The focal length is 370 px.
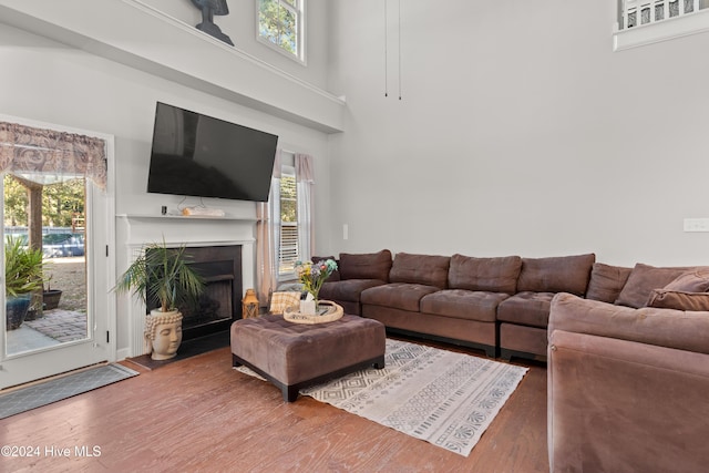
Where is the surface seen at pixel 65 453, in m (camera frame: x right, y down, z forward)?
(-1.58, 1.19, 2.03)

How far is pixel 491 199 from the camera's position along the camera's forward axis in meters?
4.60

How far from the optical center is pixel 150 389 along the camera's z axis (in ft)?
9.35

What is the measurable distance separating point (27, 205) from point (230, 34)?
2.97 meters

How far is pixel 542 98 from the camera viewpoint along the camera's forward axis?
167 inches

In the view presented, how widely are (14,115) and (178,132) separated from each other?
1216mm

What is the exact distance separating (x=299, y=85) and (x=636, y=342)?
15.6ft

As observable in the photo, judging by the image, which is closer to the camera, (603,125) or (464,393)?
(464,393)

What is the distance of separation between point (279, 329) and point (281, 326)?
94 mm

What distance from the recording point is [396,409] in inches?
98.1

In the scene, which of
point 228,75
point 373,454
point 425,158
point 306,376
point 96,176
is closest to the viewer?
point 373,454

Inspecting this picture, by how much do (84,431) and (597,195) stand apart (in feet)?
15.8

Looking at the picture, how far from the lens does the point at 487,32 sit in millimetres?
4578

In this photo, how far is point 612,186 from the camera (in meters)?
3.86

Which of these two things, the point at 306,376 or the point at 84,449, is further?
the point at 306,376

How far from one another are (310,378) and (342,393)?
271 mm

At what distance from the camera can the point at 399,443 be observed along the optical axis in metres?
2.10

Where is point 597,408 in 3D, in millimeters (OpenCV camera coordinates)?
(1003, 709, 1531)

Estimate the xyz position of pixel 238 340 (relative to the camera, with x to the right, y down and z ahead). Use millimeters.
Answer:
(-975, 877, 3125)

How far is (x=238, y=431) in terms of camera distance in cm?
224

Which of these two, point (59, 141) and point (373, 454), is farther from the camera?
point (59, 141)

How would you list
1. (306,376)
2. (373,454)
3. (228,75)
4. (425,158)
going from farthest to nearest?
(425,158) > (228,75) > (306,376) > (373,454)

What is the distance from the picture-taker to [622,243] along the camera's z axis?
150 inches
